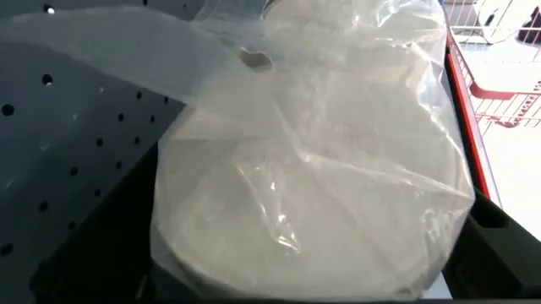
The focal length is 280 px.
What's the range from the camera to the surface at (471, 37)? Roughly is fine. Reply in plain English. Answer: The camera sees the surface at (471, 37) at a depth of 200 centimeters.
distance the surface at (500, 40) and the surface at (503, 45)
Roughly is fine. Reply in plain English. Answer: The real-world distance between the surface at (500, 40) and the surface at (503, 45) is approximately 4 centimeters.
How much distance separates the camera from the surface at (500, 40)? Roughly is fine. Reply in plain English. Answer: Looking through the camera, the surface at (500, 40) is about 194 centimeters away.
What's the z-distance of the surface at (503, 45) from the camera? Roughly is fine. Reply in plain English. Answer: The photo places the surface at (503, 45) at a depth of 193 centimeters.
